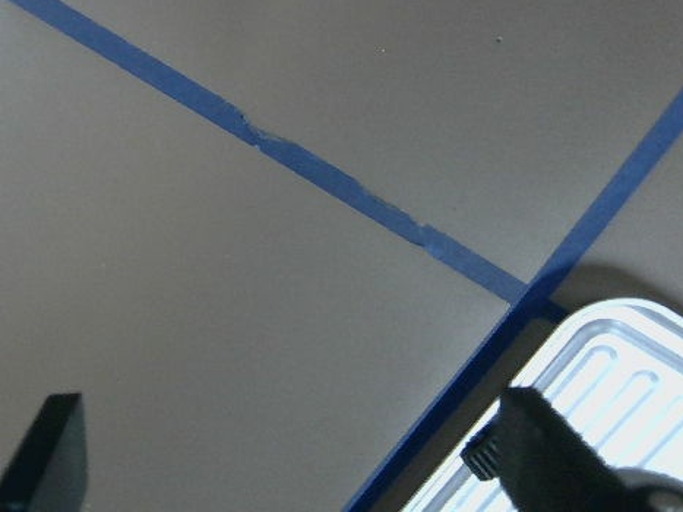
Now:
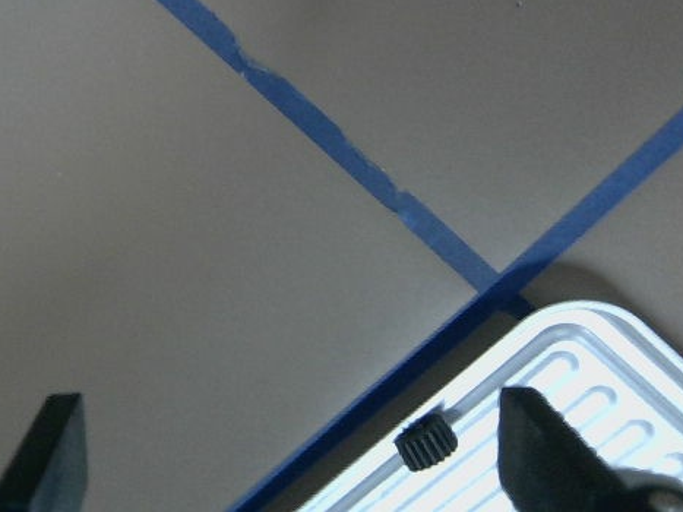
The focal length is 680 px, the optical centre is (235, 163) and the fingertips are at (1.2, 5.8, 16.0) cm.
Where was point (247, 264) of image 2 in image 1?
[293, 316]
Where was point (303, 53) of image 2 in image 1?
[308, 118]
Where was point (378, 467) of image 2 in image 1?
[449, 480]
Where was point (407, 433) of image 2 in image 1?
[470, 446]
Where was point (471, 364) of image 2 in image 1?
[519, 372]
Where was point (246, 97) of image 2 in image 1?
[263, 166]
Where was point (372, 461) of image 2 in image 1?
[443, 475]
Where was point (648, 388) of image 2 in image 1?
out of view
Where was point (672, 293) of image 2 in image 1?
out of view
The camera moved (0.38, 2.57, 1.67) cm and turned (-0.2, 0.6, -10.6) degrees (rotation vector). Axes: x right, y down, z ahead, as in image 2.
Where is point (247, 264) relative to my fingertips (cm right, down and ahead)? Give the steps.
In image 1: (293, 316)
Lens distortion: small
Corrected for the turn = (293, 316) rotated by (0.2, -0.6, 10.6) degrees = (257, 321)
Disparity in y = 321 − 264 = 57 px
Pixels from centre = 321 − 163 = 158 px
Depth = (focal length × move down − pixels from centre × move ahead) ÷ disparity = (680 × 2.57 − 158 × 1.67) ÷ 57 = (1747.6 − 263.86) ÷ 57 = 1483.74 ÷ 57 = 26.0 cm
Right of the camera = (x − centre x) × depth ÷ focal length = (247 − 235) × 26.0 ÷ 680 = 0.5 cm
Down from the camera = (y − centre y) × depth ÷ focal length = (264 − 163) × 26.0 ÷ 680 = 3.9 cm
From the fingertips = (right, down, depth) − fingertips = (0.5, 3.9, 26.0) − (1.2, 5.8, 16.0) = (-0.7, -1.9, 10.0) cm
Between the fingers? no
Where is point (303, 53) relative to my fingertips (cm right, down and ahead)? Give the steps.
In image 1: (308, 118)
Lens distortion: small
Corrected for the turn = (308, 118) rotated by (0.2, -0.6, 10.6) degrees = (308, 129)
Disparity in y = 129 − 53 = 76 px
Pixels from centre = 129 − 163 = -34 px
Depth = (focal length × move down − pixels from centre × move ahead) ÷ disparity = (680 × 2.57 − (-34) × 1.67) ÷ 76 = (1747.6 − (-56.78)) ÷ 76 = 1804.38 ÷ 76 = 23.7 cm
Right of the camera = (x − centre x) × depth ÷ focal length = (303 − 235) × 23.7 ÷ 680 = 2.4 cm
Down from the camera = (y − centre y) × depth ÷ focal length = (53 − 163) × 23.7 ÷ 680 = -3.8 cm
From the fingertips = (right, down, depth) − fingertips = (2.4, -3.8, 23.7) − (1.2, 5.8, 16.0) = (1.2, -9.6, 7.7) cm
Between the fingers? no
